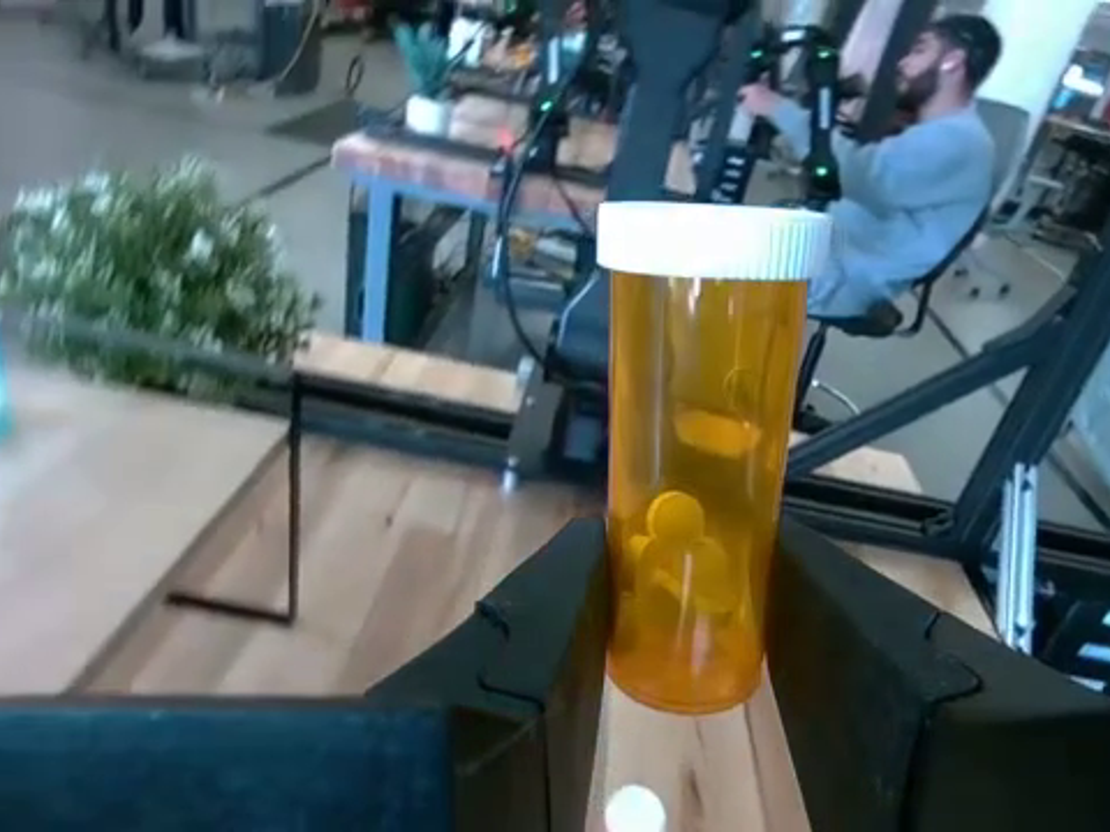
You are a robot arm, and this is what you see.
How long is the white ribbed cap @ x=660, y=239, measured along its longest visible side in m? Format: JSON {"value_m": 0.03}
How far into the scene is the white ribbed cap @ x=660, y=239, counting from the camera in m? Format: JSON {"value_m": 0.08}
